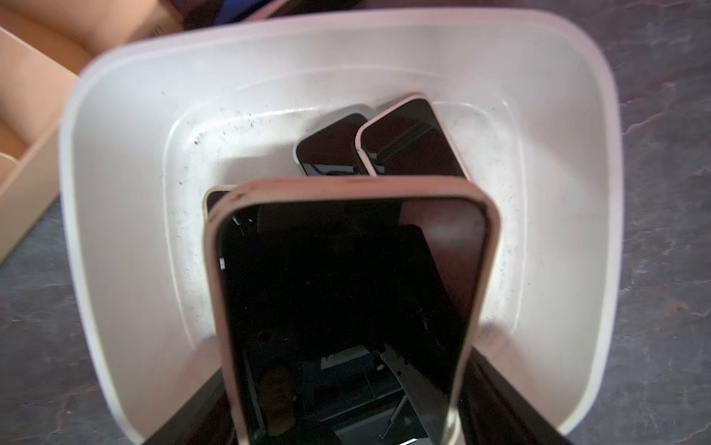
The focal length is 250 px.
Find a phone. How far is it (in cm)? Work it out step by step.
Location: (324, 153)
Edge pixels: (295, 145), (354, 144)
Size in the image = √((354 - 295)² + (145 - 144)²) = 59 px
Actual size ≈ 5.1 cm
Depth = focal length × actual size / size in the image = 250 × 5.1 / 59 = 21.6 cm
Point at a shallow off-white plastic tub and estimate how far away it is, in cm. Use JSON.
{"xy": [189, 112], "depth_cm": 21.6}
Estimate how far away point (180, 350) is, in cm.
23.0
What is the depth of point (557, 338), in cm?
19.4
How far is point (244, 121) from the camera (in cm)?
22.8
